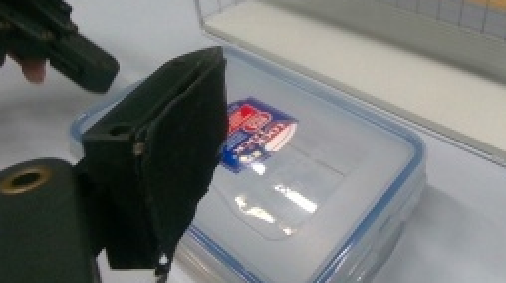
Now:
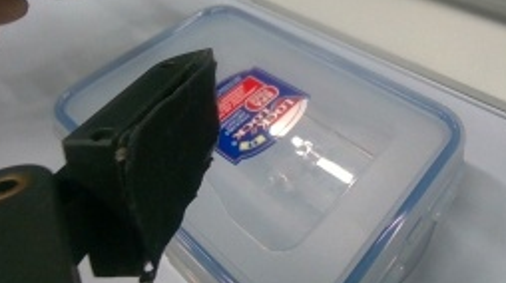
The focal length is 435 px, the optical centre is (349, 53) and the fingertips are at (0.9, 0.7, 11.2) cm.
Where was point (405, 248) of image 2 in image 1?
[378, 240]
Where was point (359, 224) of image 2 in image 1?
[340, 219]
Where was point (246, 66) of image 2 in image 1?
[242, 96]
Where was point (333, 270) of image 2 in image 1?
[319, 254]
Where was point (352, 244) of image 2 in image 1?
[335, 234]
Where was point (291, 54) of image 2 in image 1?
[281, 87]
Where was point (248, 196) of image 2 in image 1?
[247, 198]
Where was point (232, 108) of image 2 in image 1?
[231, 129]
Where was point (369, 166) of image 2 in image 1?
[348, 175]
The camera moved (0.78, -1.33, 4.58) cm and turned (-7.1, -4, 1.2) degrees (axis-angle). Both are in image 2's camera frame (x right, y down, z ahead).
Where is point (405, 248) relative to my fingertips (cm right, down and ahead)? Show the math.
Same point in image 1: (378, 240)
Lens distortion: small
Without the rotation = (378, 240) rotated by (7.1, 4, -1.2) degrees = (410, 179)
Disparity in y = 179 - 248 = -69 px
Pixels from centre = 179 - 53 = 126 px
Depth = (focal length * move down - pixels from centre * move ahead) / disparity = (435 * (-1.33) - 126 * 4.58) / (-69) = (-578.55 - 577.08) / (-69) = -1155.63 / (-69) = 16.7 cm
Right of the camera = (x - centre x) * depth / focal length = (405 - 349) * 16.7 / 435 = 2.1 cm
Down from the camera = (y - centre y) * depth / focal length = (248 - 53) * 16.7 / 435 = 7.5 cm
From the fingertips = (right, down, depth) - fingertips = (2.1, 7.5, 16.7) - (0.9, 0.7, 11.2) = (1.2, 6.8, 5.5) cm
Is that point where the fingertips would close? no
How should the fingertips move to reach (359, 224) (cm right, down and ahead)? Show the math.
Same point in image 1: (340, 219)
Lens distortion: small
Without the rotation = (340, 219) rotated by (7.1, 4, -1.2) degrees = (373, 160)
Disparity in y = 160 - 224 = -64 px
Pixels from centre = 160 - 53 = 107 px
Depth = (focal length * move down - pixels from centre * move ahead) / disparity = (435 * (-1.33) - 107 * 4.58) / (-64) = (-578.55 - 490.06) / (-64) = -1068.61 / (-64) = 16.7 cm
Right of the camera = (x - centre x) * depth / focal length = (359 - 349) * 16.7 / 435 = 0.4 cm
Down from the camera = (y - centre y) * depth / focal length = (224 - 53) * 16.7 / 435 = 6.6 cm
From the fingertips = (right, down, depth) - fingertips = (0.4, 6.6, 16.7) - (0.9, 0.7, 11.2) = (-0.5, 5.9, 5.5) cm
Is that point where the fingertips would close? no
